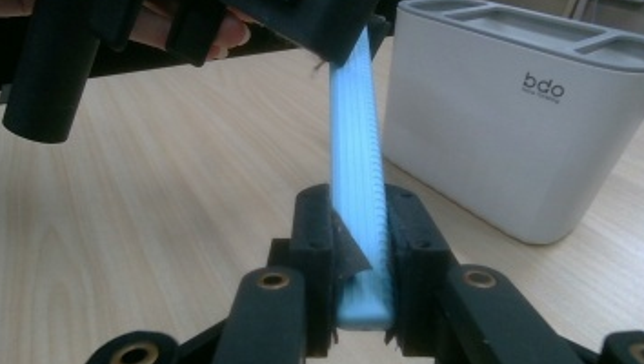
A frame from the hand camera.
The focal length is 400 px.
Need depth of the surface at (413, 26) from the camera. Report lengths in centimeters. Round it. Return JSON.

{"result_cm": 25}

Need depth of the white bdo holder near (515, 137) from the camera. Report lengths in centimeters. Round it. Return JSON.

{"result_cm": 22}

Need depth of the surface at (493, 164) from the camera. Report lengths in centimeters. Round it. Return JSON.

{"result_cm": 24}

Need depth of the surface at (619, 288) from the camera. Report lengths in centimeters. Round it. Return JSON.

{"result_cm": 22}

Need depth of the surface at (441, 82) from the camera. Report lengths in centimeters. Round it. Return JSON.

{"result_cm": 24}

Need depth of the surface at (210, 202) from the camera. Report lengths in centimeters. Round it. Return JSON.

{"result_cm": 26}

